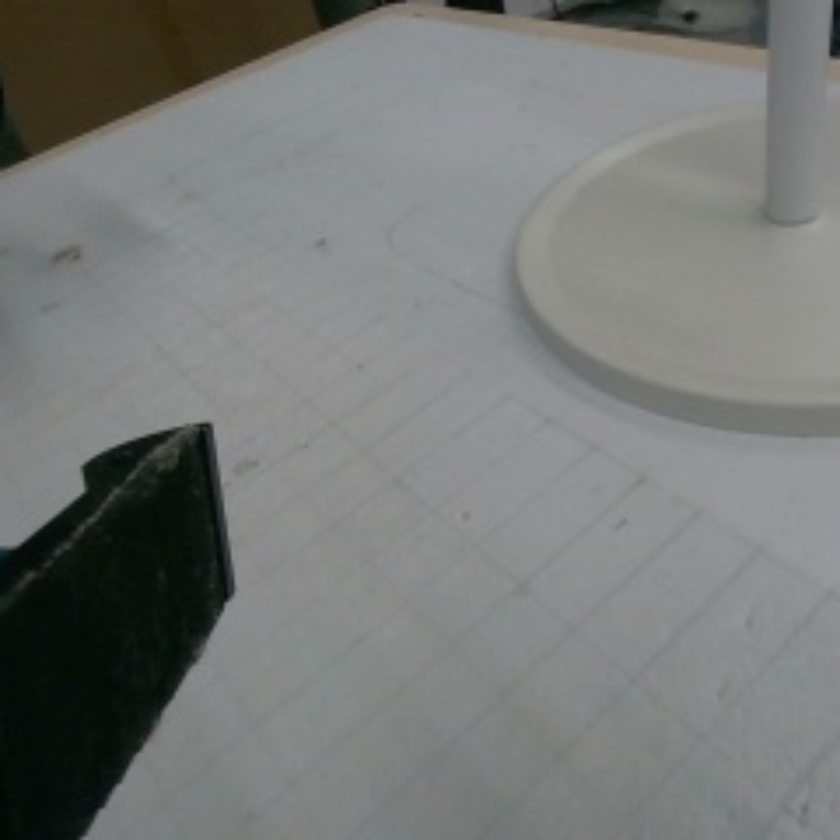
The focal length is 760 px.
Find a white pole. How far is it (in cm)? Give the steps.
Location: (799, 43)
Edge pixels: (767, 111), (823, 114)
Size in the image = sqrt((823 - 767)^2 + (114 - 111)^2) = 56 px
Physical size ≈ 1.8 cm
Depth = focal length * physical size / size in the image = 760 * 1.8 / 56 = 24.4 cm
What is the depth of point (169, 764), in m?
0.181
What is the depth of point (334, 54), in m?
0.590
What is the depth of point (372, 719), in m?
0.180
